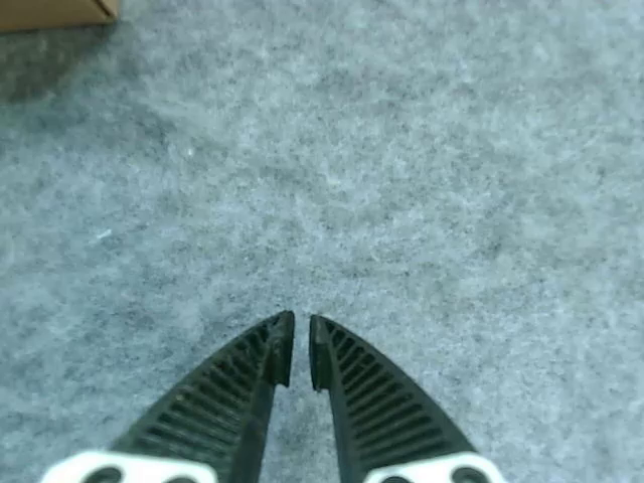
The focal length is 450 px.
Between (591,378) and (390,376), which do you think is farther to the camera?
(591,378)

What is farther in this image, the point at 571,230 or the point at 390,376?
the point at 571,230

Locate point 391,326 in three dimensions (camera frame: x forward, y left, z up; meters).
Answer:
(0.135, -0.017, -0.025)

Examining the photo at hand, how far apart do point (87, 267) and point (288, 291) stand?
6.2 centimetres

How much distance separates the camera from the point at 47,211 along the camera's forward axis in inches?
5.57

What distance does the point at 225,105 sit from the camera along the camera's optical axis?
0.144 meters

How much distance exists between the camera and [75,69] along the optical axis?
0.147 metres

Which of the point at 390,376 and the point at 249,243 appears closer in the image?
the point at 390,376

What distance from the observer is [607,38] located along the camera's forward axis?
14.5 cm

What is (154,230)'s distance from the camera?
13.9 cm

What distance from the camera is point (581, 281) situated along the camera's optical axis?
0.444 feet

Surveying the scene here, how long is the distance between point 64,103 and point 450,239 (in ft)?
0.426

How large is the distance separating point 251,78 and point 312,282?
0.222ft

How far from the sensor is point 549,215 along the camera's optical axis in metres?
0.138

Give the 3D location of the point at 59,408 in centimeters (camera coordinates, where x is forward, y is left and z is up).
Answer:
(13.2, 8.0, -4.8)

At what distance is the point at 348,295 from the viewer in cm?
13.6

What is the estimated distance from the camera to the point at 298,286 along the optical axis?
0.137 meters

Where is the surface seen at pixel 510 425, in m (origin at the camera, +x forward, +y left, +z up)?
(0.130, -0.051, -0.052)

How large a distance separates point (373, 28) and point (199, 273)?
95 millimetres

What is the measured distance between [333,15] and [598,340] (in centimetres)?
12.9

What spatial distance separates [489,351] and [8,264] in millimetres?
147
